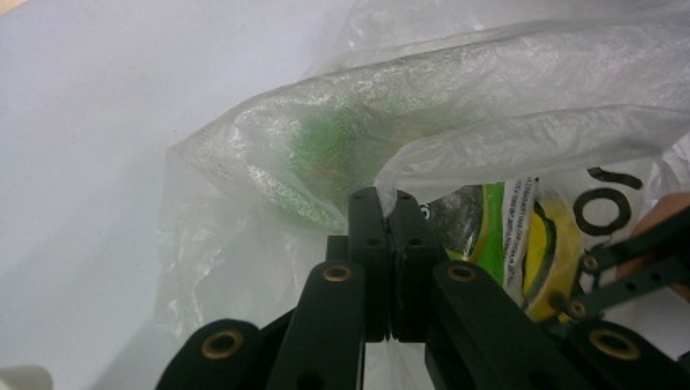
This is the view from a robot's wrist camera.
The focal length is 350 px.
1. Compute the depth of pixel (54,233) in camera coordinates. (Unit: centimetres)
19.2
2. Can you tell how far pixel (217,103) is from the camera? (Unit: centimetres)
23.7
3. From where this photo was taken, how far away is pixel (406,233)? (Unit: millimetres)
84
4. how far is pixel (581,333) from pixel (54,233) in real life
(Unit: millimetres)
239
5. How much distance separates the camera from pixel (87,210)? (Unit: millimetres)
199
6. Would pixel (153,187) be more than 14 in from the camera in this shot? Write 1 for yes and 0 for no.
0
